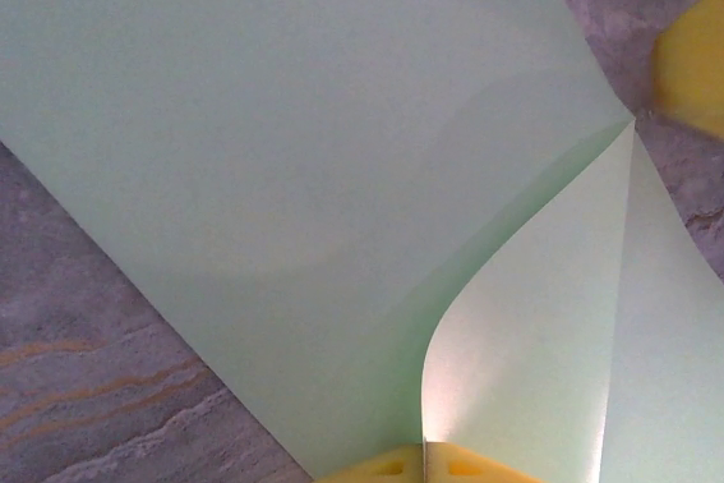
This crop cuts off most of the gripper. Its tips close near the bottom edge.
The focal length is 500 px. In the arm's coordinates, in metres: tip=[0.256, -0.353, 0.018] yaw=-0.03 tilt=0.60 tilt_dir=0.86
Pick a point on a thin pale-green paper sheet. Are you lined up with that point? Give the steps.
Thin pale-green paper sheet: pixel (308, 161)
Where the gripper would land if lowered vertically: (418, 469)
Error right in the picture ≈ -0.021 m
Error up in the picture ≈ 0.055 m
Picture right, in the arm's axes = (cos(yaw), sin(yaw)) = (cos(-0.03), sin(-0.03)) = (1.000, -0.030)
Picture up, in the arm's axes = (-sin(yaw), cos(yaw)) = (0.030, 1.000)
Move = error right · picture right + error up · picture up = -0.021 · (1.000, -0.030) + 0.055 · (0.030, 1.000) = (-0.019, 0.056) m
Target = tip + move = (0.256, -0.353) + (-0.019, 0.056) = (0.237, -0.297) m
Length of the move = √((-0.019)² + 0.056²) = 0.059 m
Lined up (within 0.02 m)? 0.059 ≥ 0.02, so no
